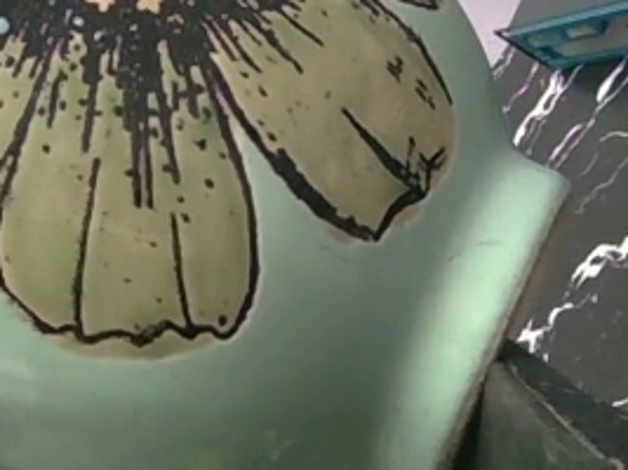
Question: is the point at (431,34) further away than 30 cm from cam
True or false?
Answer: false

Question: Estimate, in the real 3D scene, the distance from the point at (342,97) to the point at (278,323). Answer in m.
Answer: 0.025 m

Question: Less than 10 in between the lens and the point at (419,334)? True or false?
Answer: true

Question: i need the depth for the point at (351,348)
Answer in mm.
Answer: 111 mm

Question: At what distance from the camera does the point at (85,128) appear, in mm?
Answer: 104 mm

